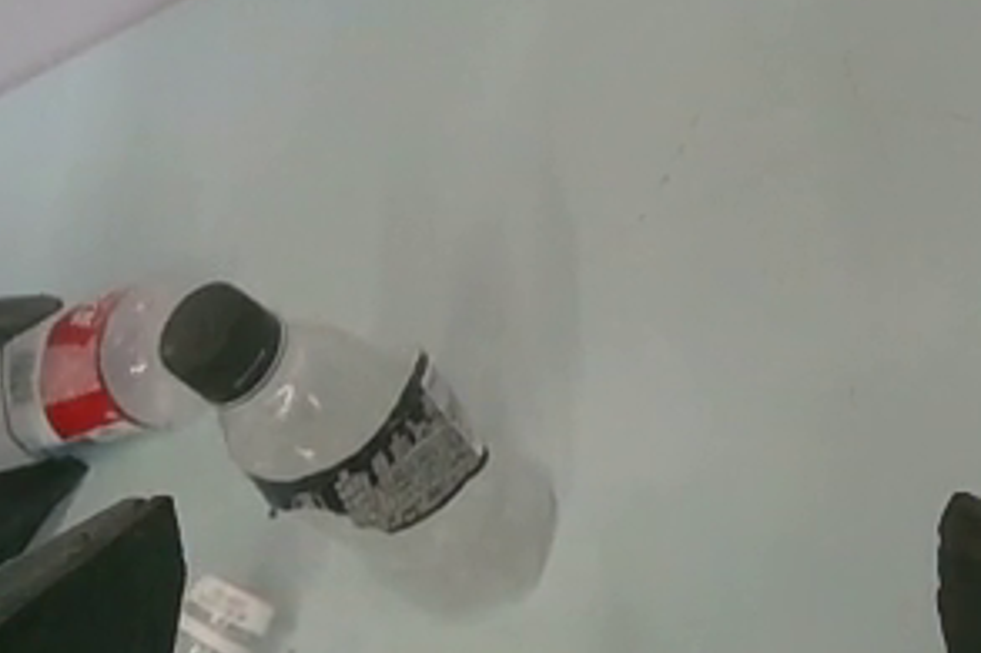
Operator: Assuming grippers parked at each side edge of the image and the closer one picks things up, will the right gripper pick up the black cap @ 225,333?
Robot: no
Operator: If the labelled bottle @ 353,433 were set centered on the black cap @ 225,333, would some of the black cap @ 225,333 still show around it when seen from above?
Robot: no
